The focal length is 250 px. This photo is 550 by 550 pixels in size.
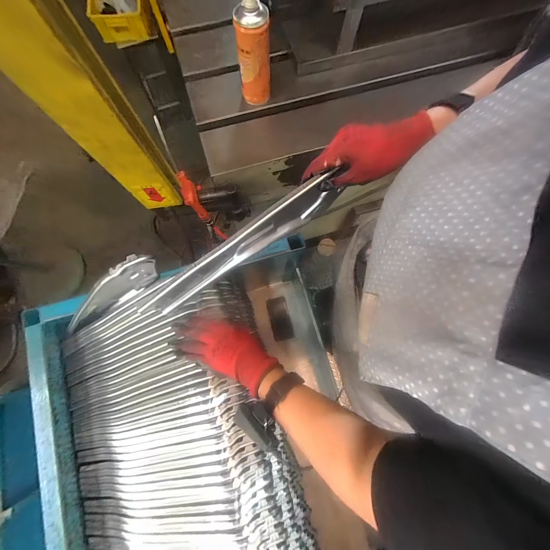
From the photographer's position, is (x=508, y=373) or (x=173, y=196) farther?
(x=173, y=196)

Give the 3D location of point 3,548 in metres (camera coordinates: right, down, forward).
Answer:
(-1.039, 1.047, 0.953)

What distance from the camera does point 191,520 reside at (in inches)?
16.50

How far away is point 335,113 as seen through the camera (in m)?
0.63

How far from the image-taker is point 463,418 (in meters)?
0.14

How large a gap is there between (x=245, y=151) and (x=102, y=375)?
576mm

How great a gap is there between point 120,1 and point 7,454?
2168 mm

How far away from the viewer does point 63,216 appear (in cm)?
162.0

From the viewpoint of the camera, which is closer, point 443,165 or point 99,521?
point 443,165

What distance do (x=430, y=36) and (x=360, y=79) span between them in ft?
0.58

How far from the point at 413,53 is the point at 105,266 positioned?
1809 mm

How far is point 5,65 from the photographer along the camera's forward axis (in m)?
0.22

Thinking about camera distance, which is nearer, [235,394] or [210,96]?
[235,394]

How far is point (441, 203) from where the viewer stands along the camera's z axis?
0.19 metres

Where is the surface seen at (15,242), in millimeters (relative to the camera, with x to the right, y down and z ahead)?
(-1818, -231, 1746)

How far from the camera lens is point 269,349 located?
0.90 m

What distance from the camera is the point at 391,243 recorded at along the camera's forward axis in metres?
0.22

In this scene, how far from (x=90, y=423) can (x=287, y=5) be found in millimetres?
1043

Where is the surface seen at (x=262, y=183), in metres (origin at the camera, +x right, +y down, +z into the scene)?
(-0.033, -0.231, 0.625)

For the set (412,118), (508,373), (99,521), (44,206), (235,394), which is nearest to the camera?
(508,373)

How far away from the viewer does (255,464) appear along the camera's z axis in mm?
423

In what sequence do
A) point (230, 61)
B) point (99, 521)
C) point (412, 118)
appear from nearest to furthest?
point (412, 118) < point (99, 521) < point (230, 61)

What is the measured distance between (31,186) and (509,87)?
238.0 cm
